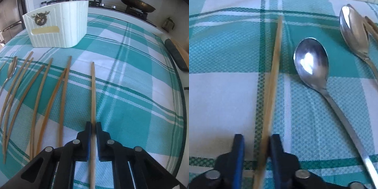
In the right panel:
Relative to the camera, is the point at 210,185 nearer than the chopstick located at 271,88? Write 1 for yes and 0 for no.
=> 1
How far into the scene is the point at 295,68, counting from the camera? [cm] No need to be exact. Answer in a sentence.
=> Seen from the camera, the point at 295,68 lies at a depth of 16 centimeters.
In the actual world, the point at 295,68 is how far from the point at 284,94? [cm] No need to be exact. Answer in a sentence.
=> The point at 295,68 and the point at 284,94 sit about 3 centimeters from each other.
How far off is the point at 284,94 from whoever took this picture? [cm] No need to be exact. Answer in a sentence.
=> Looking through the camera, the point at 284,94 is about 15 centimeters away.
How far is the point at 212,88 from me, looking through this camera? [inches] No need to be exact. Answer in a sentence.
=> From the lens, the point at 212,88 is about 6 inches away.
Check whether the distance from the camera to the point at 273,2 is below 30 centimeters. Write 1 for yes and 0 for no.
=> 1
